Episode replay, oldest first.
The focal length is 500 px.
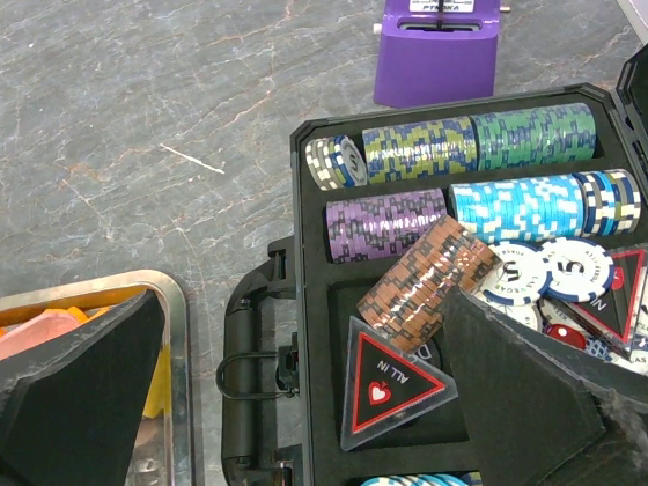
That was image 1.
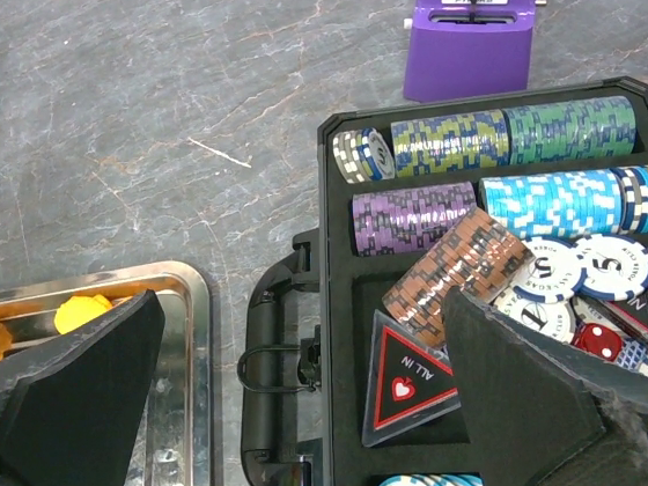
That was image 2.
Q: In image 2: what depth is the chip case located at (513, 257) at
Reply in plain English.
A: Approximately 23.7 cm.
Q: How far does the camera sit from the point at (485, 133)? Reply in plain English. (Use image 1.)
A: Estimated at 30.3 cm.
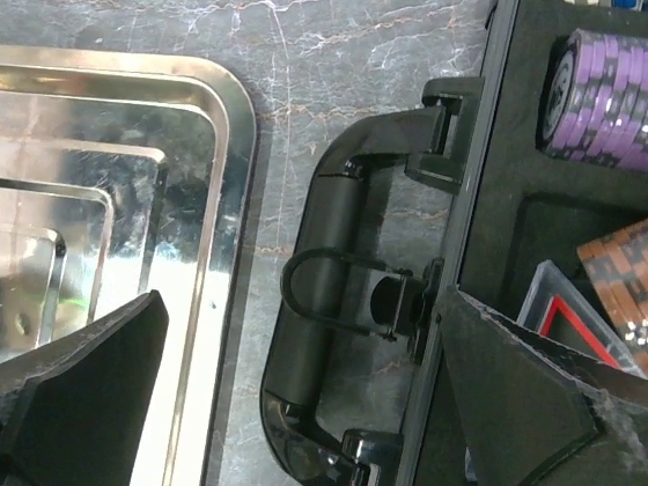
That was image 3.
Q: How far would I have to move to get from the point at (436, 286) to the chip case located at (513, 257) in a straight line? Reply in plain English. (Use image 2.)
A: It comes to 3.8 cm.
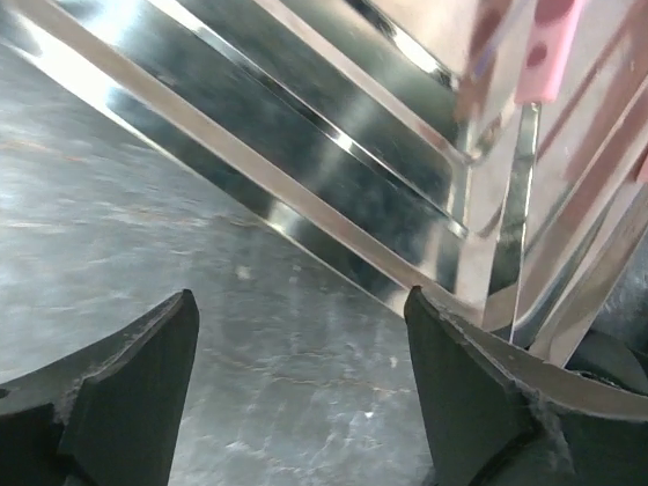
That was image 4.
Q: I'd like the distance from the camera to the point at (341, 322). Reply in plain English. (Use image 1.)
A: Depth: 28.2 cm.
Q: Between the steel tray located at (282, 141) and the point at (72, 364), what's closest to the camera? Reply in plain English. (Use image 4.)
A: Closer: the point at (72, 364)
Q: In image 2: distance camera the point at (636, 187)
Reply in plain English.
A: 26.5 cm, roughly.
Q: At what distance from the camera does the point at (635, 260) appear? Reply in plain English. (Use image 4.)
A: 23.3 cm, roughly.
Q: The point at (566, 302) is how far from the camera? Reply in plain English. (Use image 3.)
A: Looks like 15.4 cm.
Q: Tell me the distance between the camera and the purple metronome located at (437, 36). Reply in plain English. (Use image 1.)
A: Maybe 34.7 cm.
